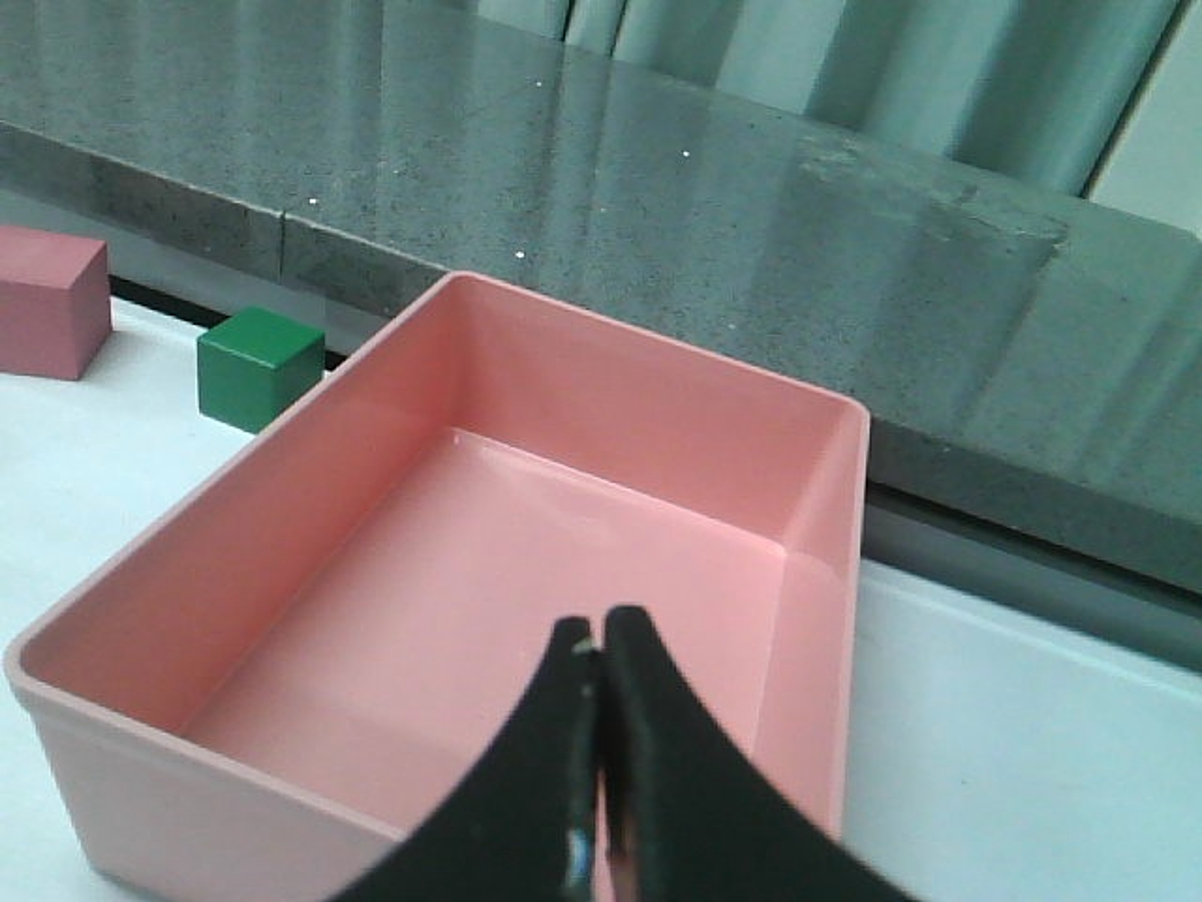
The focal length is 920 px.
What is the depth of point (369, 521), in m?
0.462
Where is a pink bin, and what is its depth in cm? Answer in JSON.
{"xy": [286, 671], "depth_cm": 38.0}
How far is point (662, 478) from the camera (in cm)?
52.2
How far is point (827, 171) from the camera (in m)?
0.858
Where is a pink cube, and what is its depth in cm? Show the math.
Pixel: (57, 318)
Edge pixels: (55, 233), (55, 376)
Size in the image = 376 - 233 = 143 px
Actual size ≈ 8.2 cm
Distance = focal length * actual size / size in the image = 920 * 8.2 / 143 = 52.8 cm
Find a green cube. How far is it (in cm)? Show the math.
Pixel: (260, 357)
Edge pixels: (234, 426), (275, 315)
Size in the image = sqrt((275 - 234)^2 + (426 - 315)^2) = 118 px
Actual size ≈ 6.6 cm
Distance = focal length * actual size / size in the image = 920 * 6.6 / 118 = 51.5 cm
